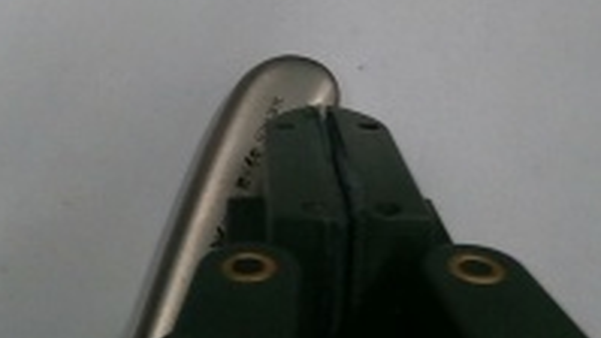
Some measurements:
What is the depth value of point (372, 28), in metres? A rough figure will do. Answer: 0.13 metres
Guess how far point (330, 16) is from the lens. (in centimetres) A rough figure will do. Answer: 13 centimetres
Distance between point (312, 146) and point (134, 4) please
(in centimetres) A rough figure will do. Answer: 6 centimetres
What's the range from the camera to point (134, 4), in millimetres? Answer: 127 millimetres
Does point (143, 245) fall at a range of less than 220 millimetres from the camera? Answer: yes
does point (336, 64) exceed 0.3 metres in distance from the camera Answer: no
